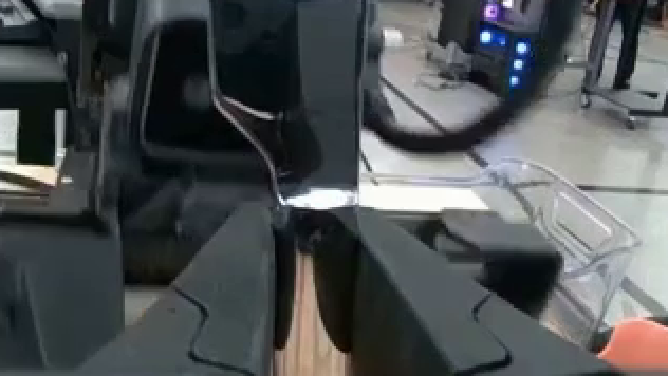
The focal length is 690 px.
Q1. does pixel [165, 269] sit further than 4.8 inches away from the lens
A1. yes

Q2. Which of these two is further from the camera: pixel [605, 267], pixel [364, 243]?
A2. pixel [605, 267]

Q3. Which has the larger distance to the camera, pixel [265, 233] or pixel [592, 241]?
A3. pixel [592, 241]

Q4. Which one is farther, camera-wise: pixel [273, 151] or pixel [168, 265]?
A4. pixel [168, 265]

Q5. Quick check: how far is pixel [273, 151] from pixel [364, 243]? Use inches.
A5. 0.9

